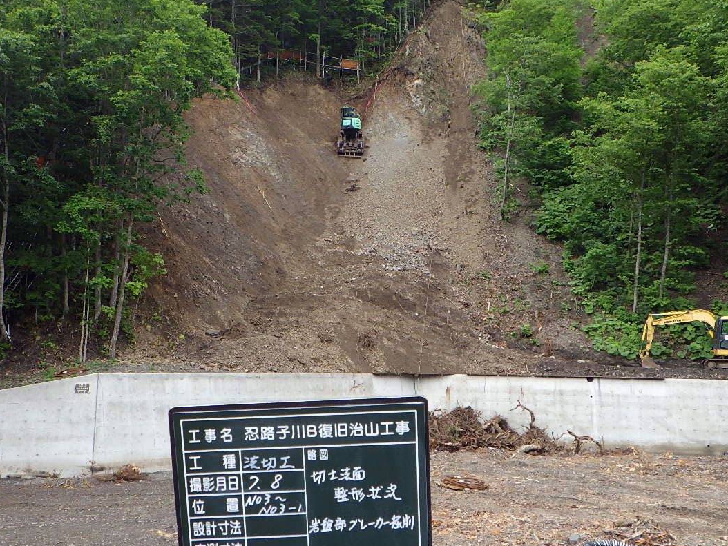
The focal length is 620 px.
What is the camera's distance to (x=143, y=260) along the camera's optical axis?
17229mm

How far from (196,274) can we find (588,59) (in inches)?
1046

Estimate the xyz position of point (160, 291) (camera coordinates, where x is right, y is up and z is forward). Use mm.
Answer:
(-6331, -585, 19274)

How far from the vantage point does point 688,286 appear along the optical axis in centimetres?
1999

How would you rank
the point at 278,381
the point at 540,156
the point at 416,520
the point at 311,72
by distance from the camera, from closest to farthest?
the point at 416,520, the point at 278,381, the point at 540,156, the point at 311,72

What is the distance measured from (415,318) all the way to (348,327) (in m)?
2.65

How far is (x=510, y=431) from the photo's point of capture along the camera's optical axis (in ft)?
51.2

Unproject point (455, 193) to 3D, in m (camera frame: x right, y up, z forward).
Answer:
(4.45, 3.86, 30.54)

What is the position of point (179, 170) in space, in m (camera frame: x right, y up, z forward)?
(-7.10, 3.93, 24.05)

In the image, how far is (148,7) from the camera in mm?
15741

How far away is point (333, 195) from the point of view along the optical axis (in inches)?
1233

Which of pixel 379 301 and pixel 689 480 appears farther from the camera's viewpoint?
pixel 379 301

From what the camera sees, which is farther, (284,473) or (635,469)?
(635,469)

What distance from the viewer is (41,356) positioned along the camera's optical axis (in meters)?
16.0

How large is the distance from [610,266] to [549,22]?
16911 mm

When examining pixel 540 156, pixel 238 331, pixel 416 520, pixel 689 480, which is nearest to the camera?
pixel 416 520

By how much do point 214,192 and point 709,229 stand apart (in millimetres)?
19098

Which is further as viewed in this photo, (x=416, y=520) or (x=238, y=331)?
(x=238, y=331)

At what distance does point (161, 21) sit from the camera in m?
15.9

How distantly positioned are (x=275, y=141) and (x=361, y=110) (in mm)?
7707

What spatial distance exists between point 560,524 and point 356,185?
25136mm

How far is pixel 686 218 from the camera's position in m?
20.6

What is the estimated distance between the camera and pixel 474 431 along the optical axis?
15.3m
